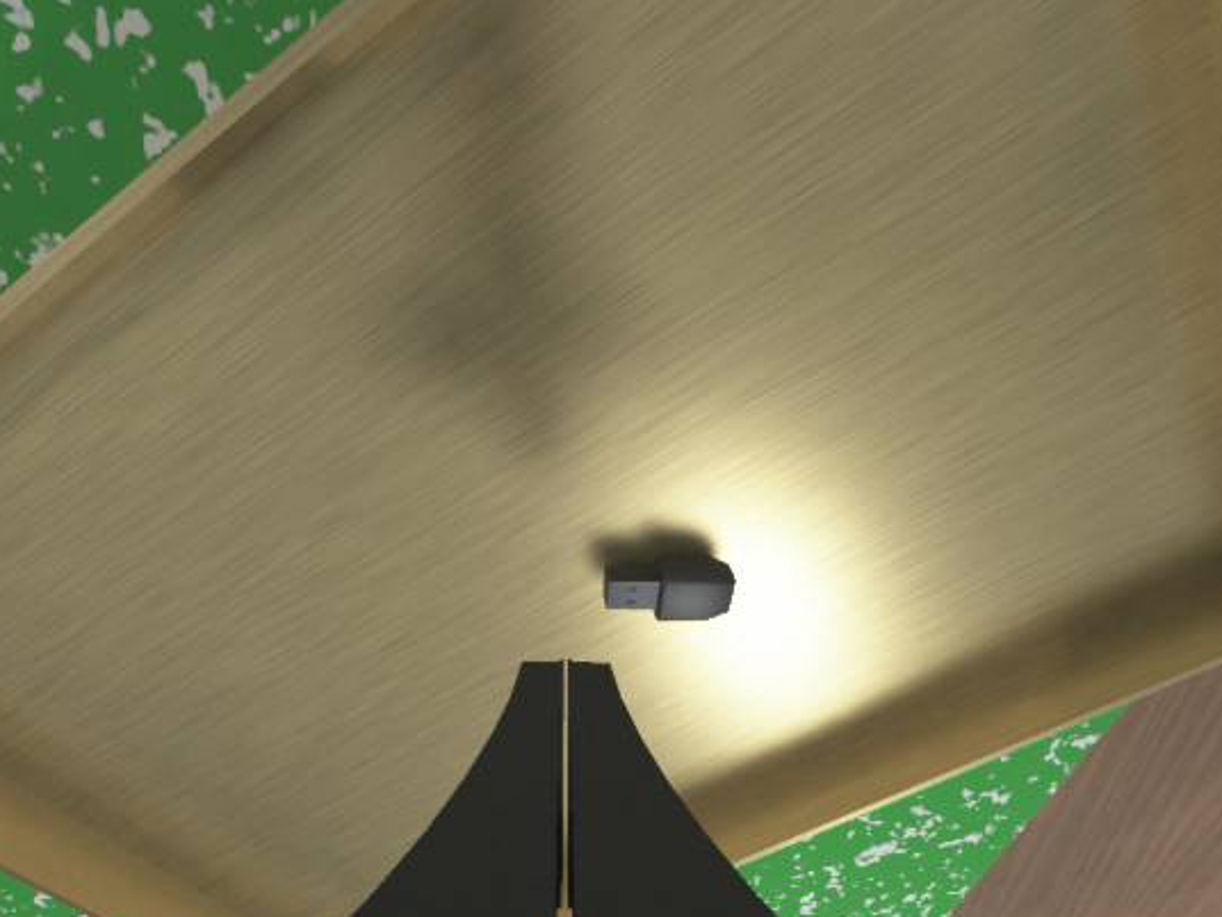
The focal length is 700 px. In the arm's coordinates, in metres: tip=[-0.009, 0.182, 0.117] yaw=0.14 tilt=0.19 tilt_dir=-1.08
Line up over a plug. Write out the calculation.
Plug: pixel (673, 587)
Where the gripper would land: (551, 537)
Error right in the picture ≈ 0.027 m
Error up in the picture ≈ -0.007 m
Picture right, in the arm's axes = (cos(yaw), sin(yaw)) = (cos(0.14), sin(0.14)) = (0.990, 0.140)
Picture up, in the arm's axes = (-sin(yaw), cos(yaw)) = (-0.140, 0.990)
Move = error right · picture right + error up · picture up = 0.027 · (0.990, 0.140) + (-0.007) · (-0.140, 0.990) = (0.028, -0.003) m
Target = tip + move = (-0.009, 0.182) + (0.028, -0.003) = (0.019, 0.179) m
Length of the move = √(0.028² + (-0.003)²) = 0.028 m
Lined up before moving (within 0.02 m)? 0.028 ≥ 0.02, so no
